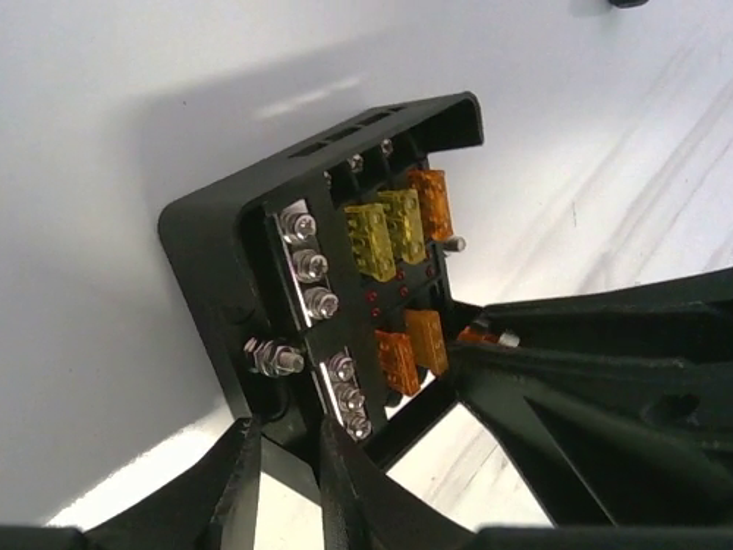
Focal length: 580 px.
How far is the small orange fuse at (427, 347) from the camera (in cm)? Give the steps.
Real size ≈ 1.9 cm
Endpoints: (420, 311), (433, 373)
Size in pixels = √((433 - 420)² + (373 - 311)²) = 63 px
Depth = focal length · real size / size in pixels = 580 · 1.9 / 63 = 17.5 cm
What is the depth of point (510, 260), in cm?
24.4
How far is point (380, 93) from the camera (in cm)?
17.6
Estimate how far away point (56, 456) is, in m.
0.134
